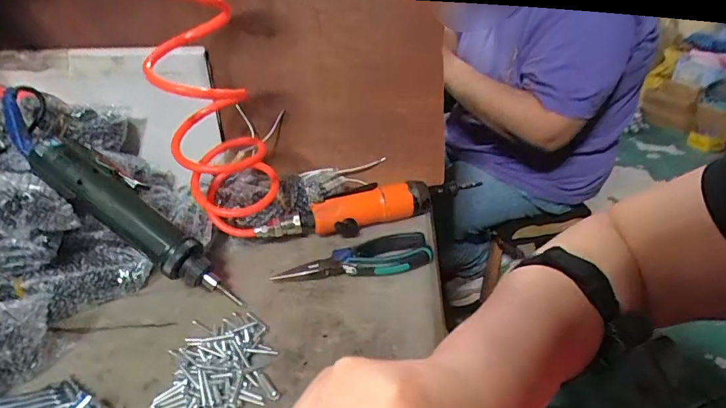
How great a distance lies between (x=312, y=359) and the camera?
0.356 meters

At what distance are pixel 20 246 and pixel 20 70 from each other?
25.7 cm

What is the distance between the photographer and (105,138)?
1.722 feet

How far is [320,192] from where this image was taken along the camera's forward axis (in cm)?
53.8

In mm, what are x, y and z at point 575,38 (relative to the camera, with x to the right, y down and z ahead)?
(359, -280, 756)

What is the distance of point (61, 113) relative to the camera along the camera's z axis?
1.614 feet

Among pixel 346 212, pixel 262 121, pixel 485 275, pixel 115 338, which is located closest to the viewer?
pixel 115 338

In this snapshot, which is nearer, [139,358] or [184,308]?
[139,358]

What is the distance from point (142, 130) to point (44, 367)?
0.298 m

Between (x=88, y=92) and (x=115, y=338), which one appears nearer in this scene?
(x=115, y=338)

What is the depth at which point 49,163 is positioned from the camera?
0.418 m

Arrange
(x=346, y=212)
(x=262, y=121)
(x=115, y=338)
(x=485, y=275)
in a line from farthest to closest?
(x=485, y=275), (x=262, y=121), (x=346, y=212), (x=115, y=338)

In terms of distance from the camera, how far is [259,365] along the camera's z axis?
0.350m

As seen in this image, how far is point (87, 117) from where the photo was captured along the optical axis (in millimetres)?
508

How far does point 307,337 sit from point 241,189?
189 mm

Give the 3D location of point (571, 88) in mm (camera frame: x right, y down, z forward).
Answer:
(343, -190, 737)

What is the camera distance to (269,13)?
49.9 centimetres

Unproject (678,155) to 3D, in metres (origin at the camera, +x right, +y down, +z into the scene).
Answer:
(1.649, -0.256, 2.339)

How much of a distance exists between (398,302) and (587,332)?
0.606 ft

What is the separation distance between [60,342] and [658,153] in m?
2.616

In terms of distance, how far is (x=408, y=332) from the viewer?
384 millimetres

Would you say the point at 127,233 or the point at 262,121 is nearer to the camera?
the point at 127,233

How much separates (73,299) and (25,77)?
0.963ft
